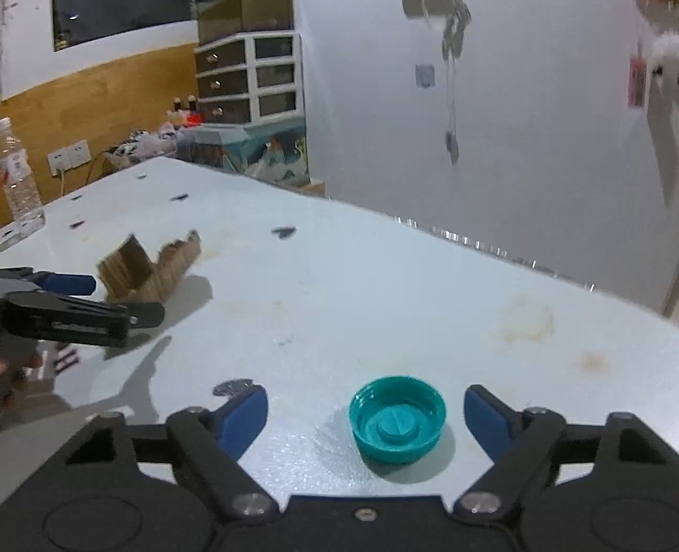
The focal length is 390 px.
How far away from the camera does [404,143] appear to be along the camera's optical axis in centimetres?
99.7

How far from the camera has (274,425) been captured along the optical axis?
0.21 m

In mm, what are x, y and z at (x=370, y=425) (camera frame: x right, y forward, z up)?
(15, 192, -77)

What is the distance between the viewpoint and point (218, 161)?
111.9 centimetres

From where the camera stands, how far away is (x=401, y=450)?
17.1 cm

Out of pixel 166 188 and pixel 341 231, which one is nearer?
pixel 341 231

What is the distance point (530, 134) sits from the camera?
2.394 feet

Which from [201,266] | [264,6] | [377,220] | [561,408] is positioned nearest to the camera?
[561,408]

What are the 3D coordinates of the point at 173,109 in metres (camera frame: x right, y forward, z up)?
(-0.676, 1.377, 0.668)

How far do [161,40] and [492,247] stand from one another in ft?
4.75

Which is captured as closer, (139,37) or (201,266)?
(201,266)

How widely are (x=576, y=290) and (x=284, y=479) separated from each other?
0.864ft

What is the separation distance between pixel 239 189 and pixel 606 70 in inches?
27.58

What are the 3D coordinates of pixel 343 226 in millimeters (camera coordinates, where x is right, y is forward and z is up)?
(4, 421, 54)

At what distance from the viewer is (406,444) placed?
7.04 inches

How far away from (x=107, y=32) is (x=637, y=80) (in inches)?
65.52

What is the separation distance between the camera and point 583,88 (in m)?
0.59

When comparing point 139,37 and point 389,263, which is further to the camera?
point 139,37

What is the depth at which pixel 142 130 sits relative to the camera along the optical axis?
125.9cm

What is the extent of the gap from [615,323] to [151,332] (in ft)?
1.20

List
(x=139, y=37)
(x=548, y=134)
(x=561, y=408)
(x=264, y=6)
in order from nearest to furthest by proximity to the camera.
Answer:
(x=561, y=408) → (x=548, y=134) → (x=264, y=6) → (x=139, y=37)

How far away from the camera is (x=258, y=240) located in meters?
0.41

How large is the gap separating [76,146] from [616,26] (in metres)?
1.63
